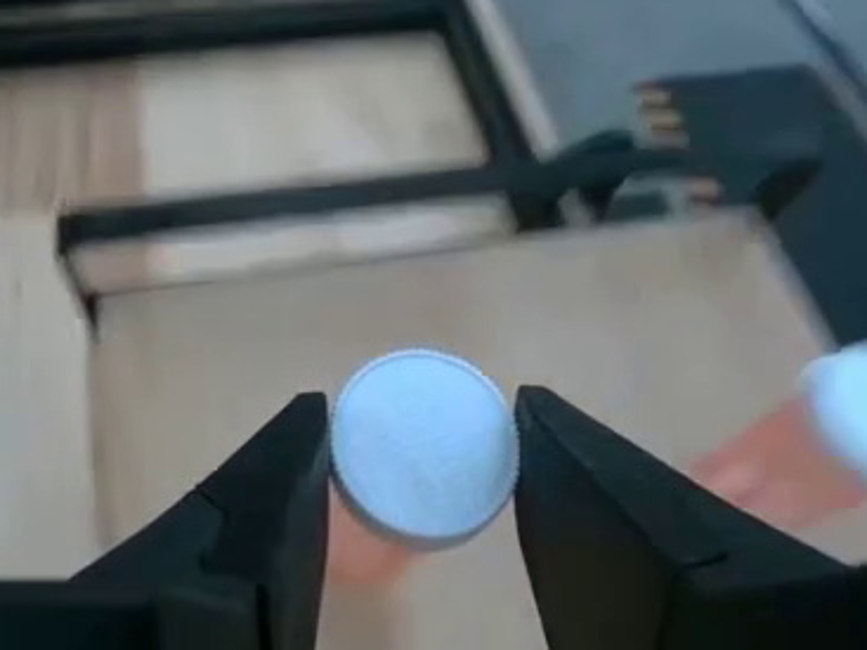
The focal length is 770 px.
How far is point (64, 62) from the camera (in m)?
0.446
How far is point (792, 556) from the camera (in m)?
0.061
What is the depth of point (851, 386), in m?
0.134
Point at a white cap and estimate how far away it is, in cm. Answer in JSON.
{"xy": [421, 421], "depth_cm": 10.5}
